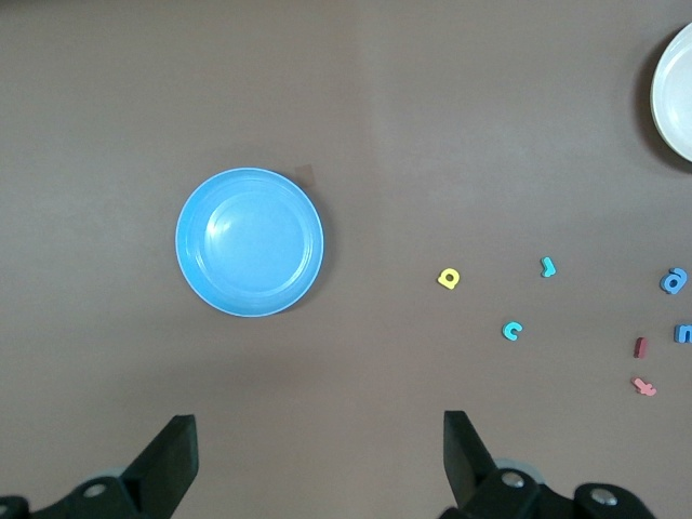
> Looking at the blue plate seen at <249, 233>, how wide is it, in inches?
7.7 in
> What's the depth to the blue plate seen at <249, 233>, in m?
Looks like 0.574 m.
